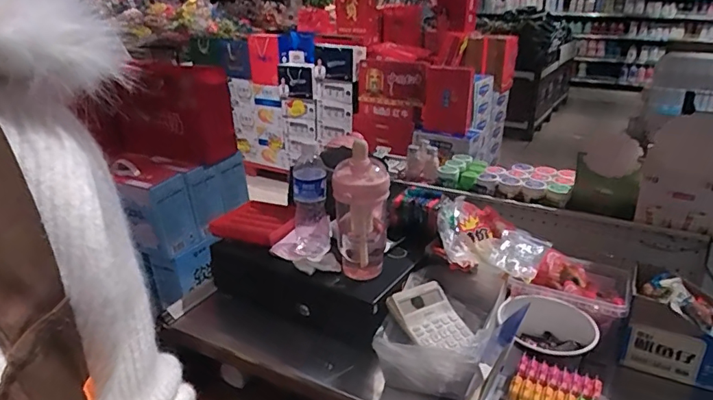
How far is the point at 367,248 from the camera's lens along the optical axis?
3.062 ft

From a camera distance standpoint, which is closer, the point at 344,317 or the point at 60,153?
the point at 60,153

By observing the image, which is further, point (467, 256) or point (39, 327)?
point (467, 256)

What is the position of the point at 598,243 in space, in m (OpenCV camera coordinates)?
(0.557, 0.100, 1.157)

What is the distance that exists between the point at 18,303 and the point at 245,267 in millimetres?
837

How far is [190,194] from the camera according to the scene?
1.438 m

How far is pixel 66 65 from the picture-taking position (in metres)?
0.208

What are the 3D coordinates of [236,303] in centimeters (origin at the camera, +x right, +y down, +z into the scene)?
(-25.5, 22.1, 107.0)

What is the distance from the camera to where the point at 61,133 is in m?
0.227

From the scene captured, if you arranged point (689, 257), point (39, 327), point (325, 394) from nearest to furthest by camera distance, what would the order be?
point (39, 327) < point (325, 394) < point (689, 257)

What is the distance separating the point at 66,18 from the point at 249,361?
813 millimetres

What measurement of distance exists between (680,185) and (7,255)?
116.2 cm

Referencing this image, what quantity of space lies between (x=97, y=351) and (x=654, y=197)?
1120 millimetres

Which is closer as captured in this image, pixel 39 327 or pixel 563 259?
pixel 39 327

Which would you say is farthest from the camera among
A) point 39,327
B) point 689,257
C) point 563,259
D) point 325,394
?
point 689,257

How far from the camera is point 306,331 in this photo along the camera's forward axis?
0.976 m

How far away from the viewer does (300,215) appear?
3.446 feet

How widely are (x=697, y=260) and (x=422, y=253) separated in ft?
1.946

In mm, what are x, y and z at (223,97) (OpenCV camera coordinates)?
(-381, -293, 1435)

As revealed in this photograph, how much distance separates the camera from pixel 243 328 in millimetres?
1048

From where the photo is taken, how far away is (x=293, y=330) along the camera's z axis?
3.254 ft

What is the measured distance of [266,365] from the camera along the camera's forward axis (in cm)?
92.4

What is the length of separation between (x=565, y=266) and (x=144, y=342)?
2.699 ft
